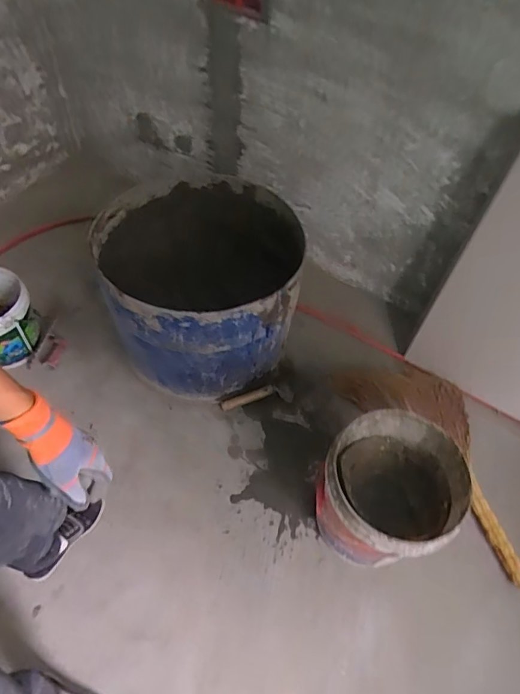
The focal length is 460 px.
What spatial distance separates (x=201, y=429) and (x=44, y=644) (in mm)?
630

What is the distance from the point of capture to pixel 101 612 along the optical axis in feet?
3.70

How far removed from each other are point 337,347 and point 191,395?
1.756 feet

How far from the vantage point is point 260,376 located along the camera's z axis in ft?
4.68

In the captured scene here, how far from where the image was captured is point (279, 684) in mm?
1069

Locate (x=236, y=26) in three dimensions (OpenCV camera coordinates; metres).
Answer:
(-0.054, -0.732, 1.056)

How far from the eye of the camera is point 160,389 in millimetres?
1428

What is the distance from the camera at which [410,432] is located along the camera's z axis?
1097 millimetres

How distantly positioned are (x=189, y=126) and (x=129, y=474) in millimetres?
1092

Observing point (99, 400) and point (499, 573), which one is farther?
point (99, 400)

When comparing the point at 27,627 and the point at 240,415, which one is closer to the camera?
the point at 27,627

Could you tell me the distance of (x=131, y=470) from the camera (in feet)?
4.28

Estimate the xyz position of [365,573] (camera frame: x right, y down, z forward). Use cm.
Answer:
(26.9, 58.0, 118.1)

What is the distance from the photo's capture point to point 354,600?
3.770ft

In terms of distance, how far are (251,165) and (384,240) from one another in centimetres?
50.1

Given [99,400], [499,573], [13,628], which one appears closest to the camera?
[13,628]

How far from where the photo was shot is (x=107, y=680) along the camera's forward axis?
1.05 metres

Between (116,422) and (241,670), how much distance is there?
0.72 meters

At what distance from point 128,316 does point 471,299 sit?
103.7 centimetres

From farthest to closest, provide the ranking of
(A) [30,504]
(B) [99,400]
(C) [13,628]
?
(B) [99,400] > (C) [13,628] > (A) [30,504]

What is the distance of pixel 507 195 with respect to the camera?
120.2 cm

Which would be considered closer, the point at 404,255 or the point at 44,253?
the point at 404,255

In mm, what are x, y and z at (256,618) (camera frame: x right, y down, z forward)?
(-10, 667, 1133)
